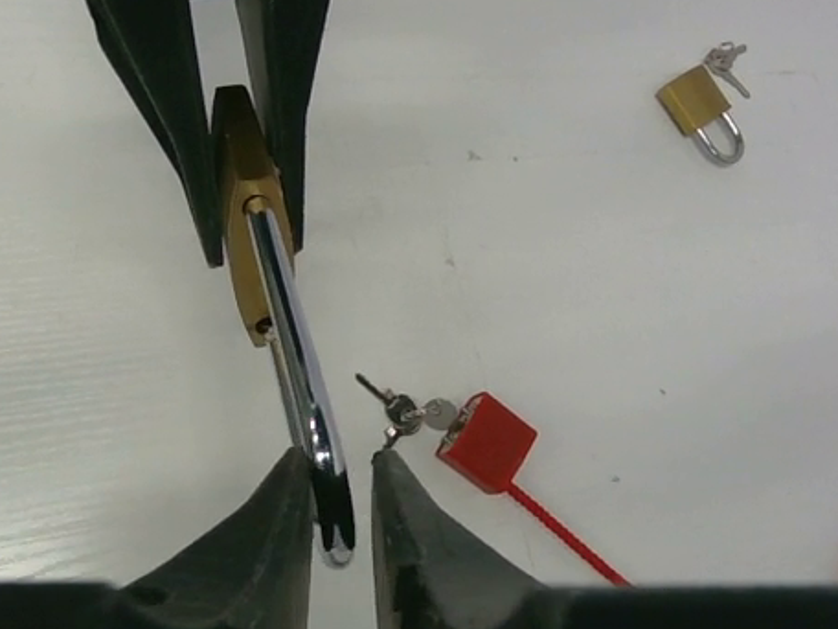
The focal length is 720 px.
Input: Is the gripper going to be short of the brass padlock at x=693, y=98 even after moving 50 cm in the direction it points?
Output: no
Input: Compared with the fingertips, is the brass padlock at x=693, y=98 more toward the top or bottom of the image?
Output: top
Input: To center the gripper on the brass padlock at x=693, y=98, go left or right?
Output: right
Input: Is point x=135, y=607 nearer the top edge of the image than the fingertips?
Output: no
